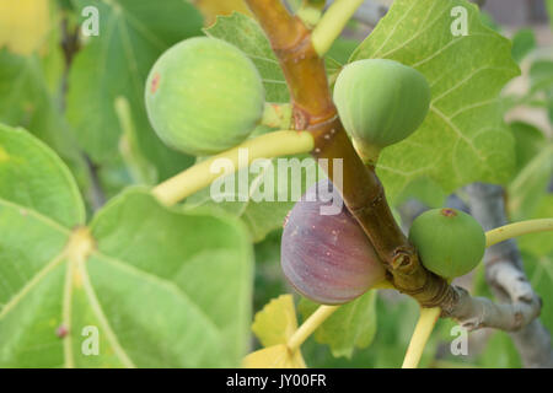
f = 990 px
the green unripe fig at pixel (204, 96) grip opening = 43mm
the green unripe fig at pixel (204, 96) z-depth = 360mm
